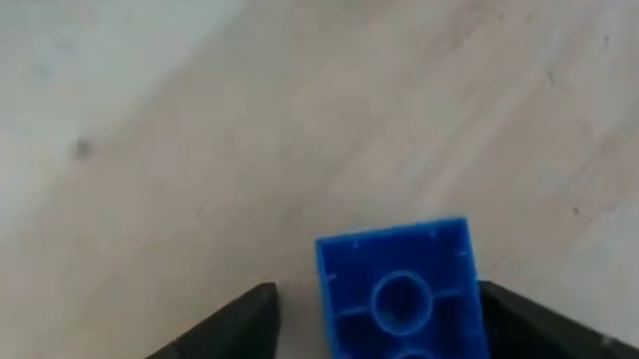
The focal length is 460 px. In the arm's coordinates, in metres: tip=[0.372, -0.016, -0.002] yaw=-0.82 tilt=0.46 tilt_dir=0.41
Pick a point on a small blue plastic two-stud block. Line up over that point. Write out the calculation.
Small blue plastic two-stud block: pixel (407, 339)
Where the gripper would land: (371, 296)
Offset right in the picture ~ 0.004 m
Offset up in the picture ~ -0.008 m
Picture right, in the arm's axes = (cos(yaw), sin(yaw)) = (cos(-0.82), sin(-0.82)) = (0.682, -0.731)
Picture up, in the arm's axes = (-sin(yaw), cos(yaw)) = (0.731, 0.682)
Move = offset right * picture right + offset up * picture up = 0.004 * (0.682, -0.731) + (-0.008) * (0.731, 0.682) = (-0.003, -0.008) m
Target = tip + move = (0.372, -0.016) + (-0.003, -0.008) = (0.369, -0.024) m
Distance to move = sqrt((-0.003)**2 + (-0.008)**2) = 0.009 m
Already lined up (within 0.02 m)? 0.009 < 0.02, so yes
